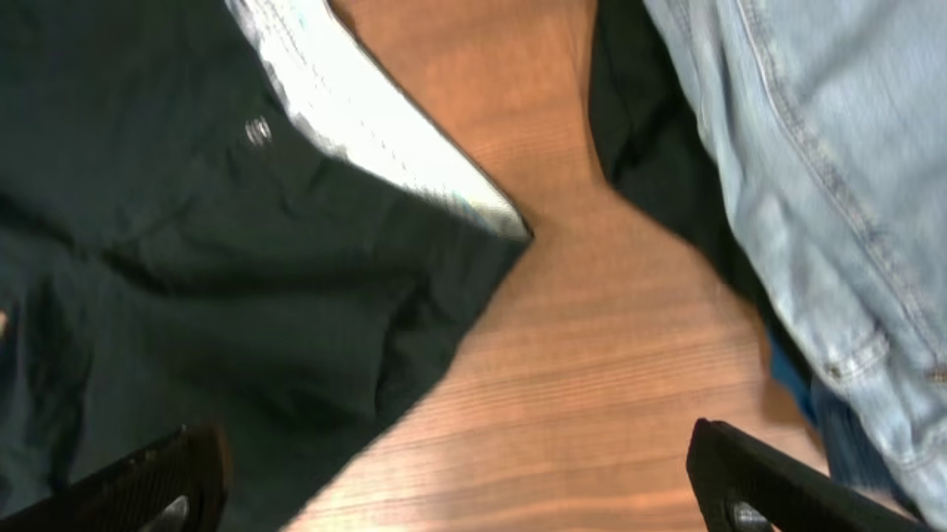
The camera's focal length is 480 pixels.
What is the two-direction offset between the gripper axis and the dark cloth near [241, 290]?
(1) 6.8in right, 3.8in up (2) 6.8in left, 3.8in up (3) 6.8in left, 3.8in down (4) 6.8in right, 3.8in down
(3) 6.8in left, 3.8in down
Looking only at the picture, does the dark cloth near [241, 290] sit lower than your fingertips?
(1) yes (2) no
(2) no
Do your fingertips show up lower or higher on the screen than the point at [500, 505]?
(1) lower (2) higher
(2) higher
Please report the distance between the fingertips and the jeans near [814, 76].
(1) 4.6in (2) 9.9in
(2) 9.9in
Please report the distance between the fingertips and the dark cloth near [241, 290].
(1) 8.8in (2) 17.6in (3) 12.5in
(3) 12.5in
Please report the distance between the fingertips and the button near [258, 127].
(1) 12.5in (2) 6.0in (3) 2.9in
(1) 12.5in
